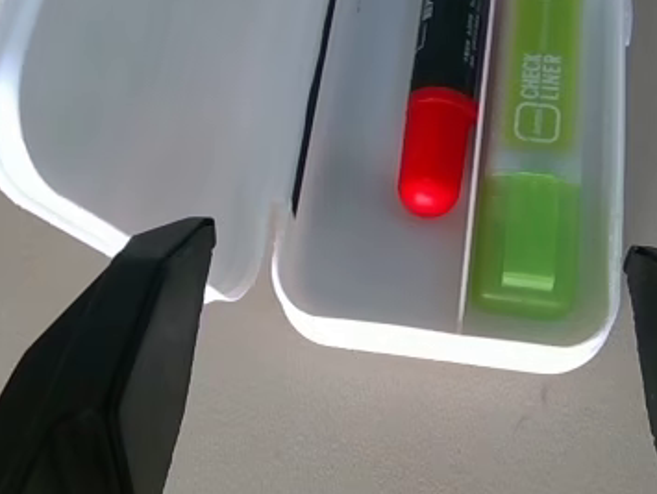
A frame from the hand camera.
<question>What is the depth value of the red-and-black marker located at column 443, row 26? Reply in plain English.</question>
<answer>The distance between the lens and the red-and-black marker located at column 443, row 26 is 19.5 cm.</answer>
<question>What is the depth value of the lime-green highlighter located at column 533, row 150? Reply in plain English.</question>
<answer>The distance between the lens and the lime-green highlighter located at column 533, row 150 is 18.7 cm.</answer>
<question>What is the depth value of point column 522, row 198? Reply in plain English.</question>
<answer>The distance between the lens and point column 522, row 198 is 17.9 cm.</answer>
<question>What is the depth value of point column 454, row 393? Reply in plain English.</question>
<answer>The distance between the lens and point column 454, row 393 is 17.9 cm.</answer>
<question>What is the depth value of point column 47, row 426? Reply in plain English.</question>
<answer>The distance between the lens and point column 47, row 426 is 7.6 cm.</answer>
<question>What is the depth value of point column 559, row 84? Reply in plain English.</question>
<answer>The distance between the lens and point column 559, row 84 is 19.2 cm.</answer>
